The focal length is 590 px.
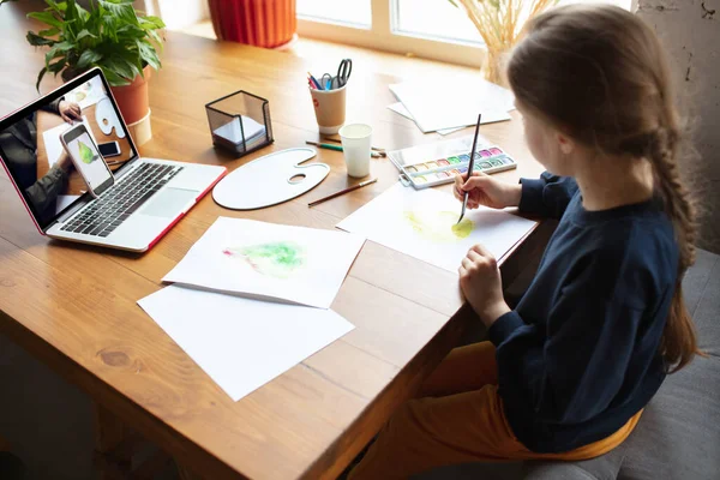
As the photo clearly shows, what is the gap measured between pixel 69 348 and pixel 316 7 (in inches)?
79.1

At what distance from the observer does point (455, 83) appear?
4.97ft

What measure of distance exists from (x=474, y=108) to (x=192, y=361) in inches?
35.5

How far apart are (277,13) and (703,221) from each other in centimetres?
152

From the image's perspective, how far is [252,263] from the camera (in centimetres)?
94

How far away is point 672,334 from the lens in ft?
2.78

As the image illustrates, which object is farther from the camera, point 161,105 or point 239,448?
point 161,105

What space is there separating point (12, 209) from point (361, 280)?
2.38ft

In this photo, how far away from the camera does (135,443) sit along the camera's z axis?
4.15 feet

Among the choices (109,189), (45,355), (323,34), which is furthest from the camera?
(323,34)

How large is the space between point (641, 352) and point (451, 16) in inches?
61.5

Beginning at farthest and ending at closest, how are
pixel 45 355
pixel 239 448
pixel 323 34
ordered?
pixel 323 34 → pixel 45 355 → pixel 239 448

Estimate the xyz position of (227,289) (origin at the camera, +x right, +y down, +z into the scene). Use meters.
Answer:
(-0.20, 0.07, 0.89)

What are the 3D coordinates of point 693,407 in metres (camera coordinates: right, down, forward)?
(0.53, 0.27, 0.93)

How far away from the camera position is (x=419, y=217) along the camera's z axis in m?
1.02

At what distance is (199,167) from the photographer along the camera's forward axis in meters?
1.21

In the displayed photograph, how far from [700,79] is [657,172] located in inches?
28.9

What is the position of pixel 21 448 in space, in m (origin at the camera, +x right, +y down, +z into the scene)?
(-0.86, 0.53, 1.49)

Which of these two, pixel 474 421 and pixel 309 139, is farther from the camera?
pixel 309 139

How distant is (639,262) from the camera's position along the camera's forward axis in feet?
2.35

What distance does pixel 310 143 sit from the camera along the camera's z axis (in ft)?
4.17

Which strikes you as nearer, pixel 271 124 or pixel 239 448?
pixel 239 448

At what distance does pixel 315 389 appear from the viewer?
722 millimetres
